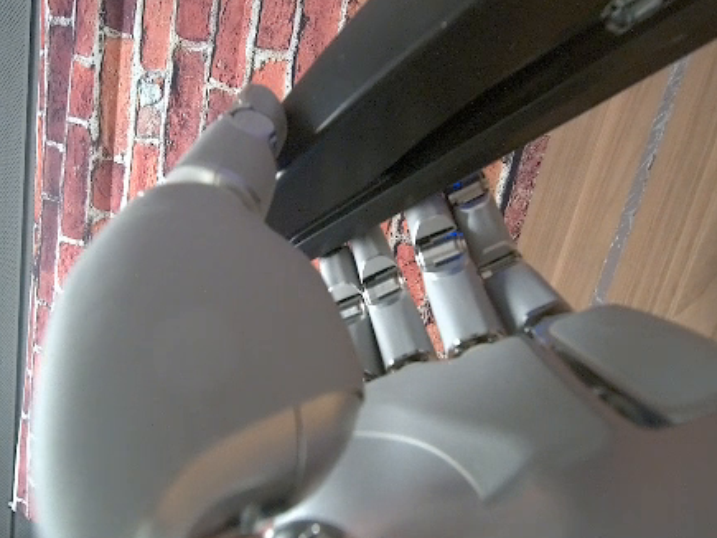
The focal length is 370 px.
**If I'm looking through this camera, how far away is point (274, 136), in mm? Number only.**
98

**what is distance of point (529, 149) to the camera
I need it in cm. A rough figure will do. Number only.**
51

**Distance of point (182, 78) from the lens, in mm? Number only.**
573

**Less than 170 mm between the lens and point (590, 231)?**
no

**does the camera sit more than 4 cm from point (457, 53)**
yes

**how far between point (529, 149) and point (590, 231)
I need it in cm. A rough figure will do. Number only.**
23

